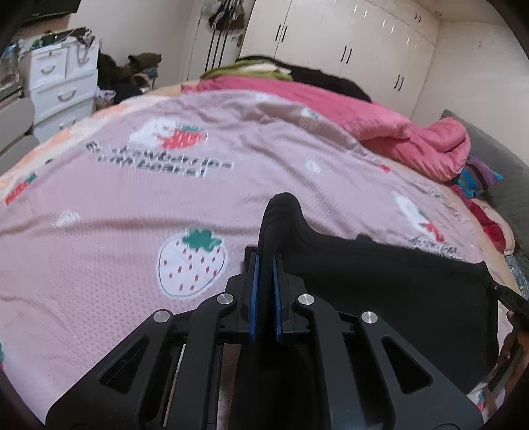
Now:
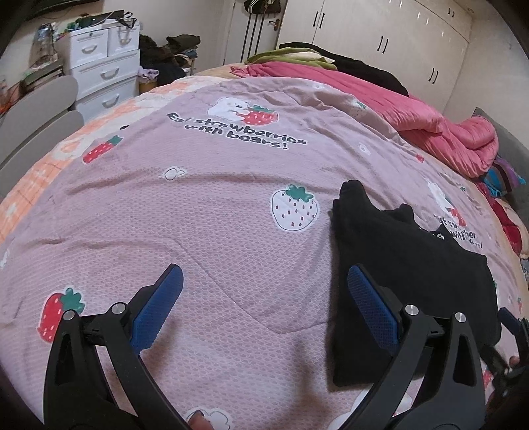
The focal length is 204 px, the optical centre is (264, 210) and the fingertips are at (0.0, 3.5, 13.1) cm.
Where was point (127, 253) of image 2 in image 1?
[23, 310]
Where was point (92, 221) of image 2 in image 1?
[3, 272]
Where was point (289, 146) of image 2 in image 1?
[207, 172]
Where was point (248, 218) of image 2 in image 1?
[127, 280]
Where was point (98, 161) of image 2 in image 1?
[14, 204]
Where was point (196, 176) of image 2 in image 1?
[82, 223]
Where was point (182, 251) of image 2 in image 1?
[61, 316]
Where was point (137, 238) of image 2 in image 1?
[30, 296]
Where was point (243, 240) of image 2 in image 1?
[117, 309]
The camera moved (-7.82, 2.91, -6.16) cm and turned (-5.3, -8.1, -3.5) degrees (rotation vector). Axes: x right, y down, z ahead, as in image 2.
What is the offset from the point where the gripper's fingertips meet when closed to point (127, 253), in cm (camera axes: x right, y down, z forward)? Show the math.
Match in image 1: (23, 310)
Lens distortion: too large to triangulate
Depth ≈ 15.6 cm
Right of the camera ≈ -12.8 cm
Down from the camera ≈ 4.0 cm
From the fingertips = (right, down, depth) - fingertips = (-12.8, 4.0, 15.6) - (0.0, 3.5, 13.1) = (-12.8, 0.5, 2.5) cm
Between the fingers? no
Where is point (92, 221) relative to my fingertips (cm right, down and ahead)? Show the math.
Match in image 1: (3, 272)
Lens distortion: too large to triangulate
Depth ≈ 16.2 cm
Right of the camera ≈ -18.7 cm
Down from the camera ≈ 1.2 cm
From the fingertips = (right, down, depth) - fingertips = (-18.7, 1.2, 16.2) - (0.0, 3.5, 13.1) = (-18.7, -2.3, 3.1) cm
Between the fingers? no
